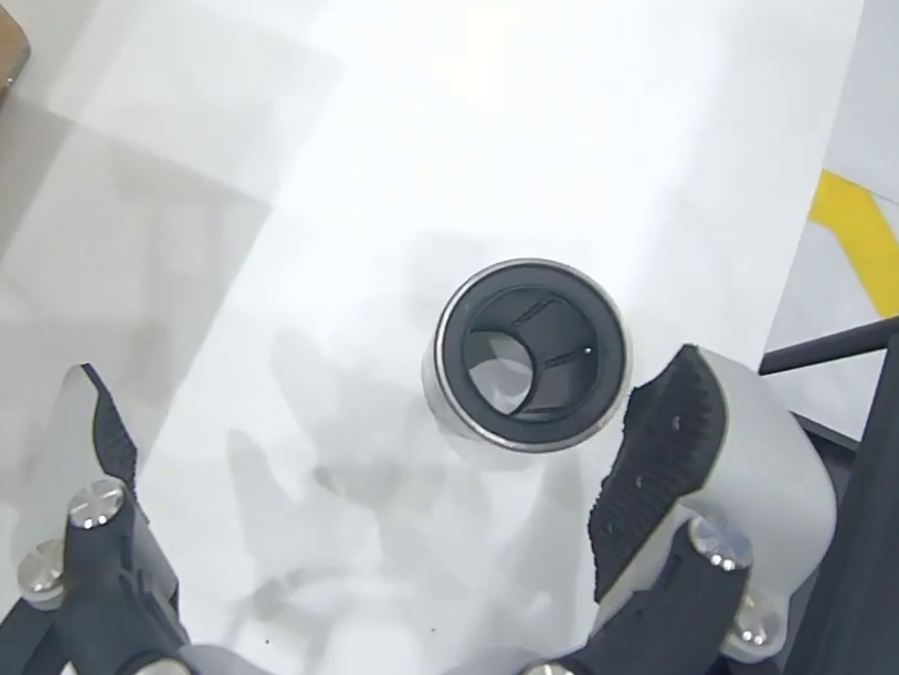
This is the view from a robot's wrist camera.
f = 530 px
From where the picture was taken, the short steel-and-black cylindrical bushing is about 16.0 centimetres away.
The short steel-and-black cylindrical bushing has a width of 5.1 centimetres.
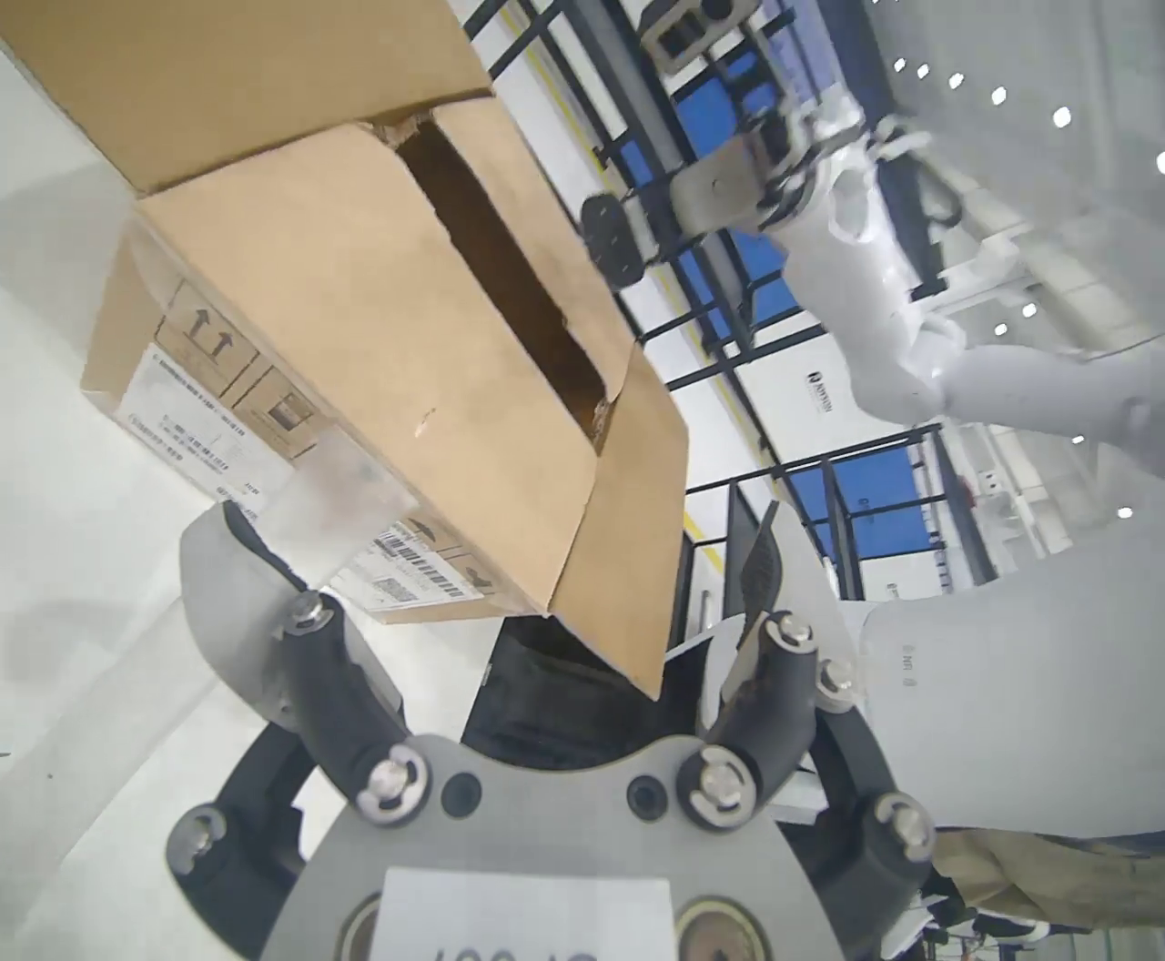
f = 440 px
From where the picture was taken, the box at (402, 285) is about 19.8 centimetres away.
The box at (402, 285) has a width of 41.5 centimetres.
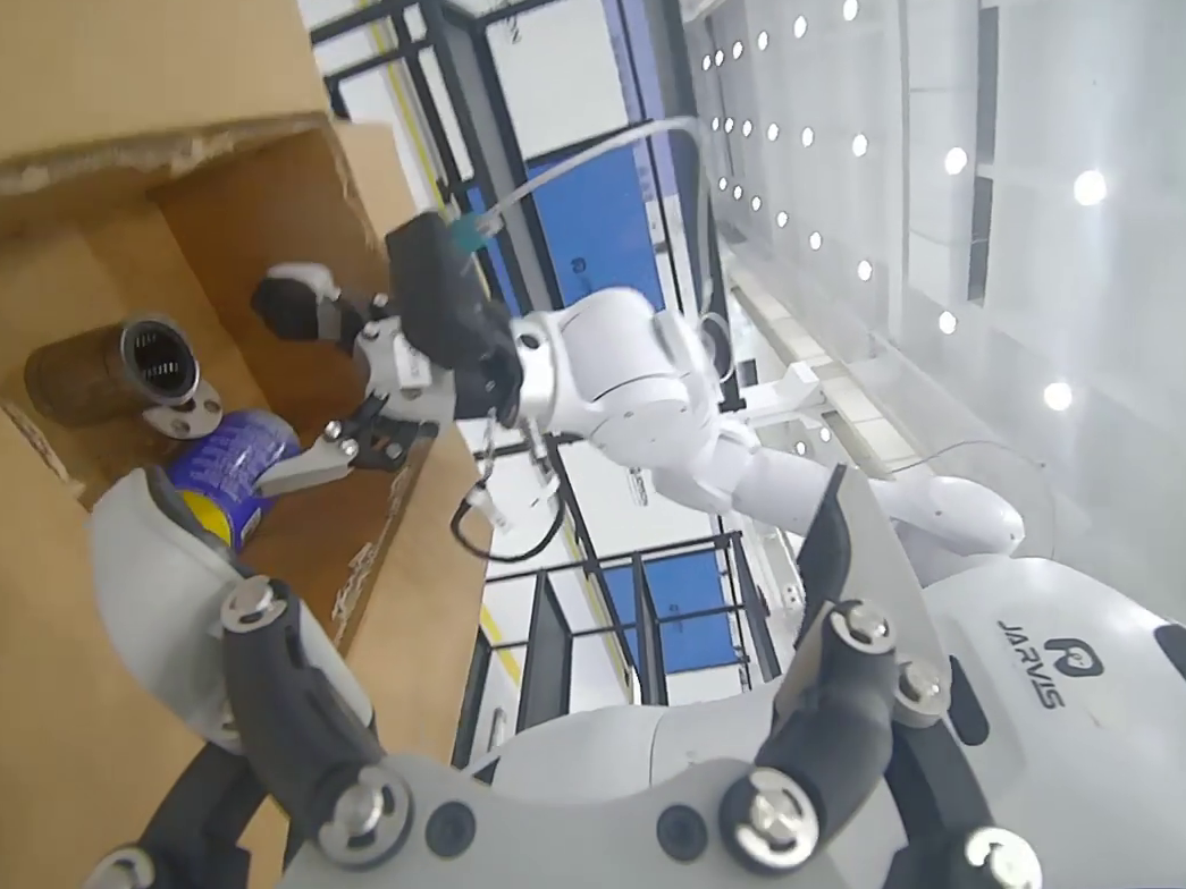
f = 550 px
From where the picture was taken, the brown cardboard box at (104, 132) is about 18.3 centimetres away.
The cylinder at (134, 364) has a width of 4.8 centimetres.
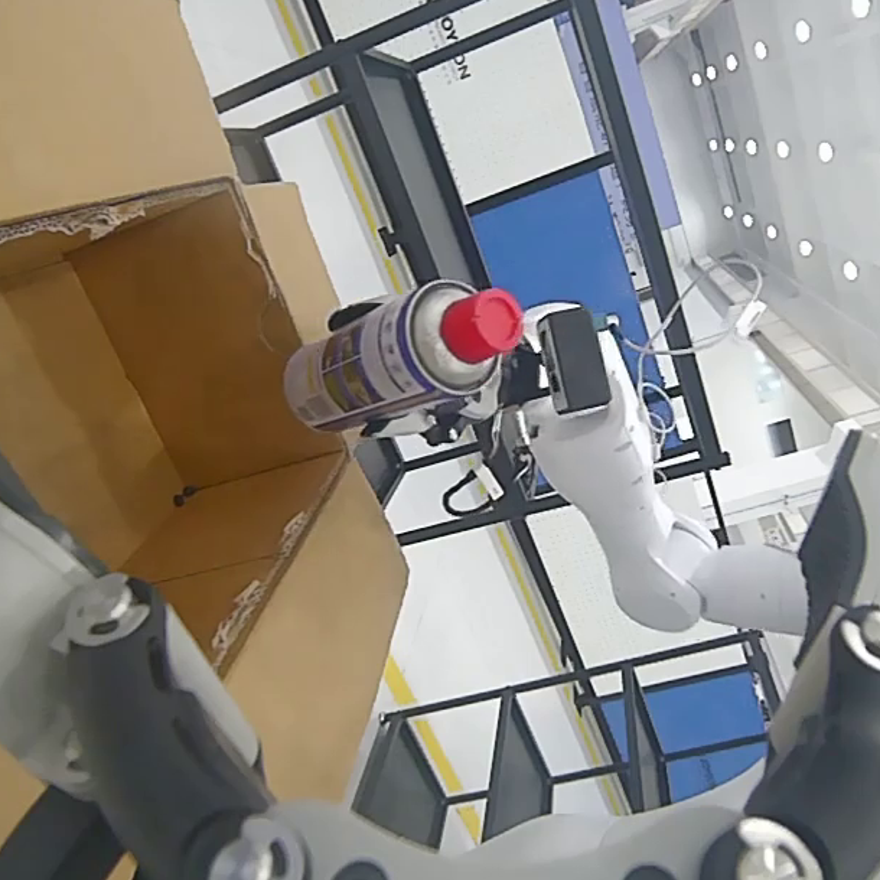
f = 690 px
From where the picture was taken, the spray can is about 35.8 centimetres away.
The spray can has a width of 6.1 centimetres.
